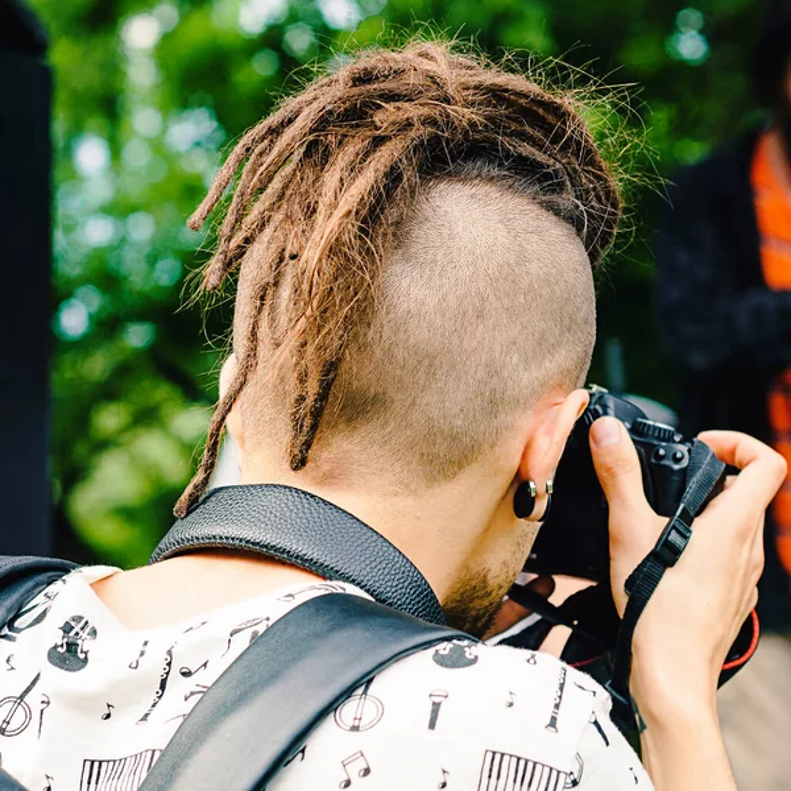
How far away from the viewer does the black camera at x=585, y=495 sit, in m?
Approx. 0.754m.
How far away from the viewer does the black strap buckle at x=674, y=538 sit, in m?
Approx. 0.714m.
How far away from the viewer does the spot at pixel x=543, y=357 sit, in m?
Approx. 0.683m.
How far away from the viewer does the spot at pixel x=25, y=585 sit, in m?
Approx. 0.644m.
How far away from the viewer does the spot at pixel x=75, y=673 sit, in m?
Approx. 0.602m.
